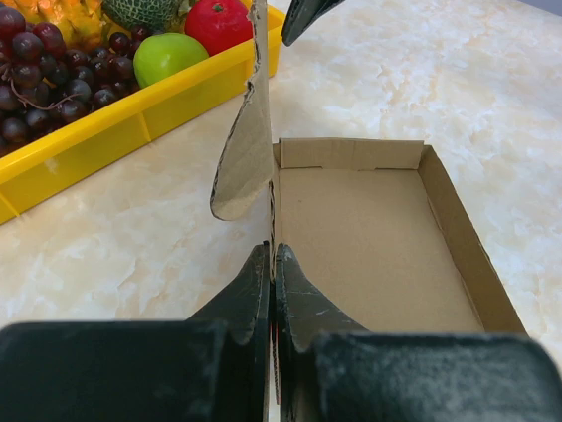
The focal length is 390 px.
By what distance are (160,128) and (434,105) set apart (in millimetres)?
289

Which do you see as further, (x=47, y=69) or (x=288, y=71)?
(x=288, y=71)

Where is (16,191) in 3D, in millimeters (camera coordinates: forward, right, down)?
(291, -204, -15)

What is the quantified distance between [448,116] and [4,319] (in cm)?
43.7

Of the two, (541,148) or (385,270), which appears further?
(541,148)

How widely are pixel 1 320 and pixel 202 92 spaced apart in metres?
0.247

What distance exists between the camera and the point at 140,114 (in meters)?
0.327

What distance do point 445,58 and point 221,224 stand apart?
0.355 metres

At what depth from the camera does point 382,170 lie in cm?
36.0

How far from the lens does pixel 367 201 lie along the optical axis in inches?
13.36

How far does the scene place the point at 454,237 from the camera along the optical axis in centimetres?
31.1

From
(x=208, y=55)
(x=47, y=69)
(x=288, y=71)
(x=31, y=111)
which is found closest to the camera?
(x=47, y=69)

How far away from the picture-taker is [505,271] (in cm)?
31.2

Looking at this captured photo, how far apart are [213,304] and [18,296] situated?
26.0cm

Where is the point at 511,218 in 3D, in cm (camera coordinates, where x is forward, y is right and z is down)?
(34.2, 20.1, 0.6)

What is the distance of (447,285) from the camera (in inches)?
11.66

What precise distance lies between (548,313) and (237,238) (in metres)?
0.243

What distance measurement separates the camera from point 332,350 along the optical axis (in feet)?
0.108

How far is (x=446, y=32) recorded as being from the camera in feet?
1.671

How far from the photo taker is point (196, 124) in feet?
1.270

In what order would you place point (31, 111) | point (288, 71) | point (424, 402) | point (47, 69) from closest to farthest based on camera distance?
point (424, 402) → point (47, 69) → point (31, 111) → point (288, 71)

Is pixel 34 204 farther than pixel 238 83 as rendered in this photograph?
No

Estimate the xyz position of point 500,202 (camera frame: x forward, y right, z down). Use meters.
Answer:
(0.351, 0.197, -0.008)
